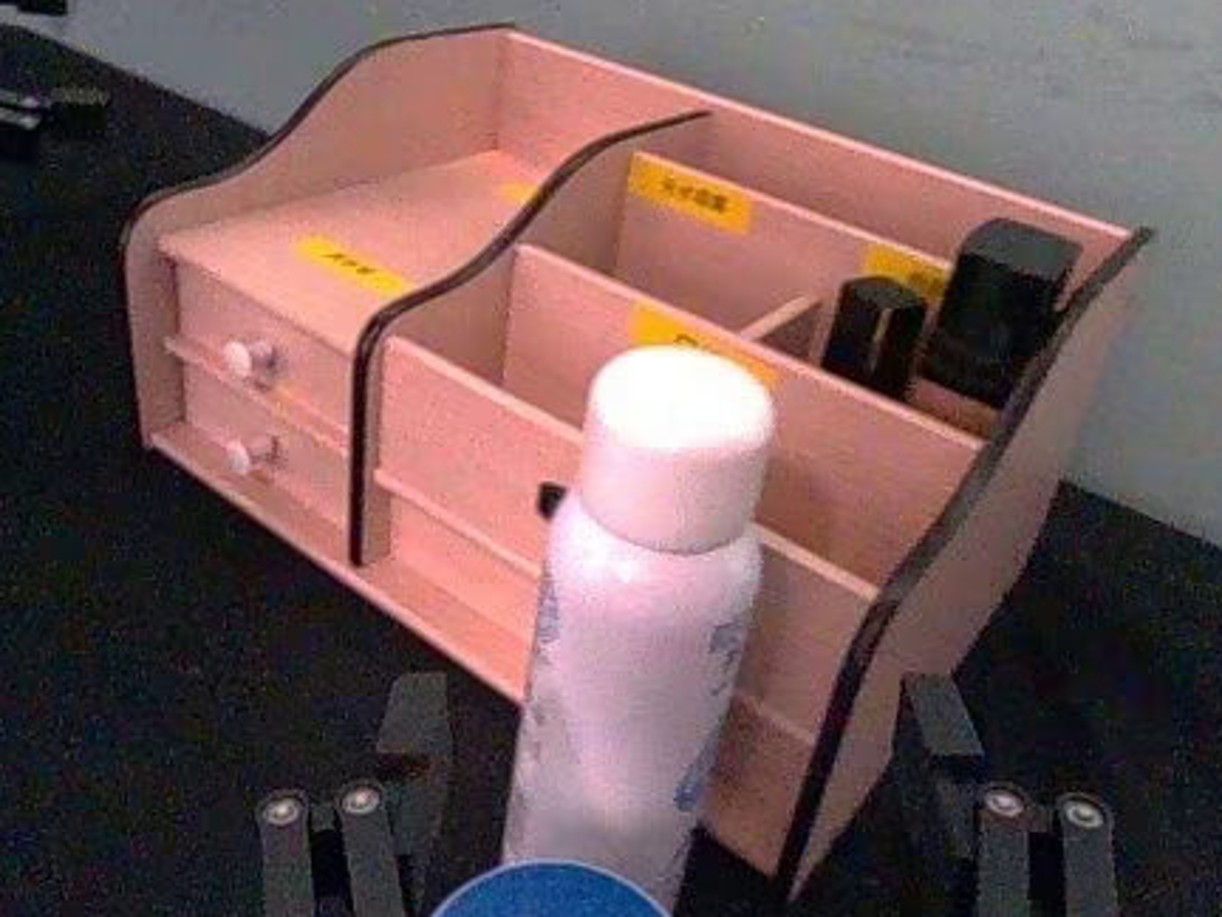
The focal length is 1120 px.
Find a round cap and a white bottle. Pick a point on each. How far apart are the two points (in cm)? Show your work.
Round cap: at (680, 420), depth ≈ 20.0 cm
White bottle: at (649, 584), depth ≈ 20.9 cm
Gap in the image plane ≈ 3.2 cm
Depth gap = 20.9 - 20.0 = 0.9 cm
Straight-line distance = sqrt(gap in the image plane^2 + depth gap^2) = sqrt(3.2^2 + 0.9^2) = 3.3 cm
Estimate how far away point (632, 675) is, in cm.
21.6
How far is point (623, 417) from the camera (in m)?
0.200
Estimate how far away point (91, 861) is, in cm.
27.1
